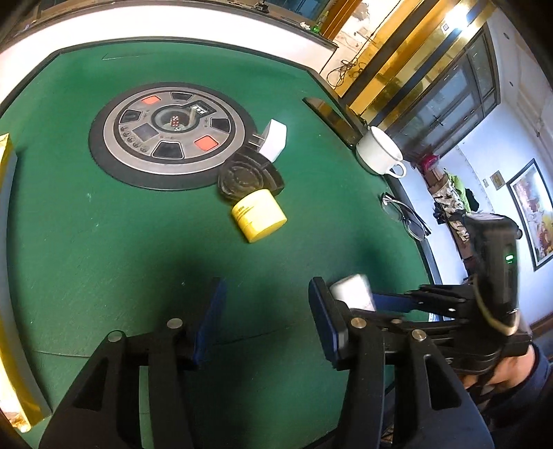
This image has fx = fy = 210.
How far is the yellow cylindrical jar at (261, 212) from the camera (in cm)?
18.3
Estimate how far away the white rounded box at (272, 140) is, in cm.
23.5
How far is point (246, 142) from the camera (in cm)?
25.9
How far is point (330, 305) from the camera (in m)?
0.088
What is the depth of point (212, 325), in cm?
8.6
